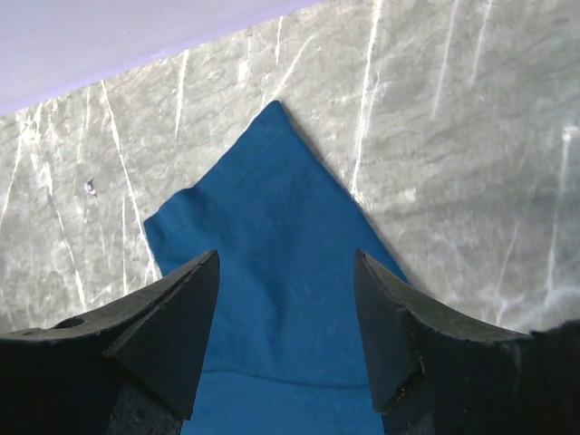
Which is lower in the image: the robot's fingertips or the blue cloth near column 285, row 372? The blue cloth near column 285, row 372 is lower in the image.
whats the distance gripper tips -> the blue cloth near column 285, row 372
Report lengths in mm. Looks like 148 mm.
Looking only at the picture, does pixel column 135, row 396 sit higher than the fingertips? No.
